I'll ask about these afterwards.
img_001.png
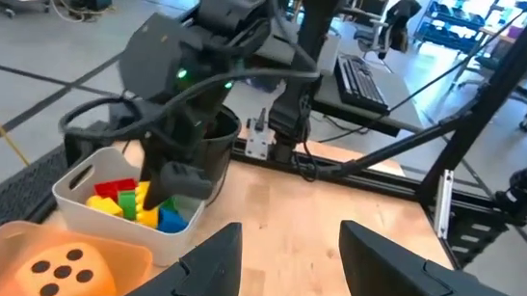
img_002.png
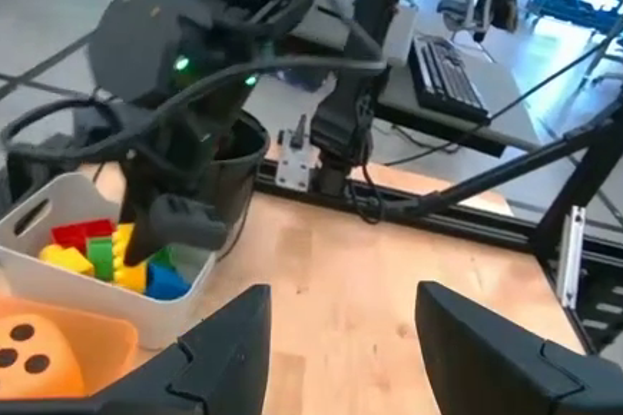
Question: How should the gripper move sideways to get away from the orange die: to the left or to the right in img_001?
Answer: Right.

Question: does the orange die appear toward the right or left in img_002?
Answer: Left.

